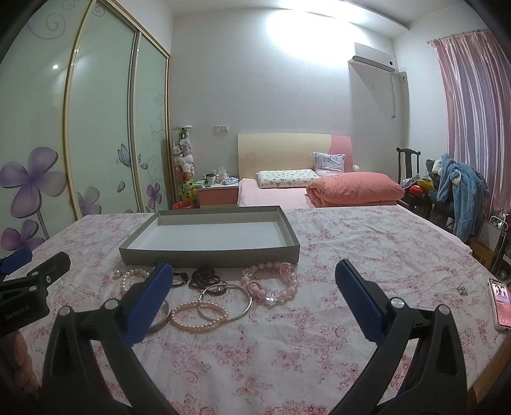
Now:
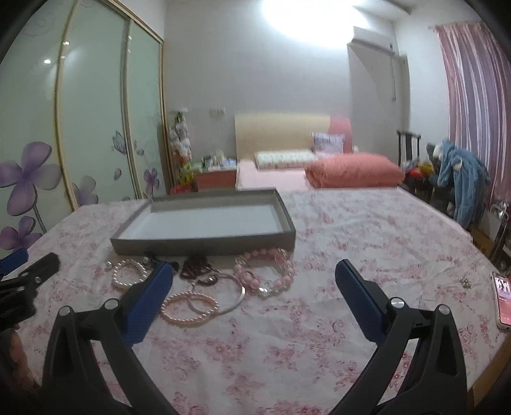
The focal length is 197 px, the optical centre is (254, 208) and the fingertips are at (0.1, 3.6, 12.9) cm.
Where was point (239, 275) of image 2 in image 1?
[247, 286]
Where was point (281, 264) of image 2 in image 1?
[286, 276]
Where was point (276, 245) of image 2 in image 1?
[280, 259]
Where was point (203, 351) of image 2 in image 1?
[213, 355]
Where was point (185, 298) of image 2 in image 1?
[195, 306]
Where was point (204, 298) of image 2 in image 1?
[214, 307]
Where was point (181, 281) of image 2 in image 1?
[190, 291]
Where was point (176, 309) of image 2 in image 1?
[186, 317]
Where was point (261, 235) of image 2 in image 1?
[266, 248]
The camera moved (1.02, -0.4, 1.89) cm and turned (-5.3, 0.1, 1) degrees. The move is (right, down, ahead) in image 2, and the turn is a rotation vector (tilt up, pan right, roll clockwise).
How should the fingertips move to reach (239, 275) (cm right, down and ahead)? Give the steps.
Same point in image 1: (247, 286)
Lens distortion: small
Corrected for the turn = (247, 286) rotated by (5.3, -0.1, -1) degrees = (248, 266)
Disparity in x = 248 - 239 = 9 px, too small to triangulate
Estimated depth ≈ 24.8 cm
Right of the camera ≈ -2.0 cm
Down from the camera ≈ 8.8 cm
From the fingertips = (right, down, depth) - fingertips = (-2.0, 8.8, 24.8) - (0.1, 3.6, 12.9) = (-2.1, 5.2, 11.9) cm
Would closing now pinch that exact spot? no
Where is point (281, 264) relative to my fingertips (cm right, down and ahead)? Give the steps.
Same point in image 1: (286, 276)
Lens distortion: small
Corrected for the turn = (286, 276) rotated by (5.3, -0.1, -1) degrees = (286, 256)
Disparity in y = 256 - 264 = -8 px, too small to triangulate
Estimated depth ≈ 26.9 cm
Right of the camera ≈ 3.9 cm
Down from the camera ≈ 7.9 cm
From the fingertips = (right, down, depth) - fingertips = (3.9, 7.9, 26.9) - (0.1, 3.6, 12.9) = (3.8, 4.3, 14.0) cm
Would closing now pinch that exact spot? no
